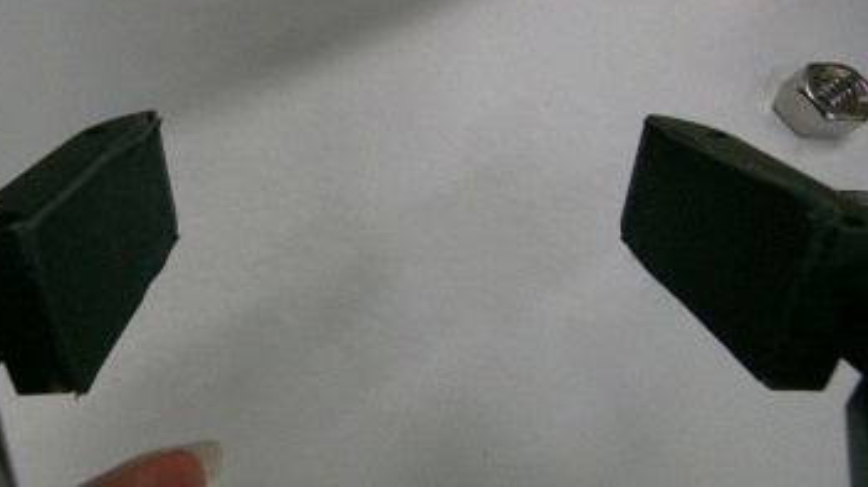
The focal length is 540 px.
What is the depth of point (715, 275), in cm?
7.7
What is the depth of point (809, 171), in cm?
16.4
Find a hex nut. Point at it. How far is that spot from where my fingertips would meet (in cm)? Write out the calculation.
Where the fingertips would meet: pixel (392, 167), depth ≈ 10.8 cm
Hex nut: pixel (824, 97), depth ≈ 16.2 cm
Forward = object depth - fingertip depth = 16.2 - 10.8 = 5.4 cm
Right of the fingertips ≈ 13.4 cm
Down from the fingertips ≈ -2.4 cm
Straight-line distance = √(forward² + right² + down²) = √(5.4² + 13.4² + (-2.4)²) = 14.6 cm
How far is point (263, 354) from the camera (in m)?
0.139
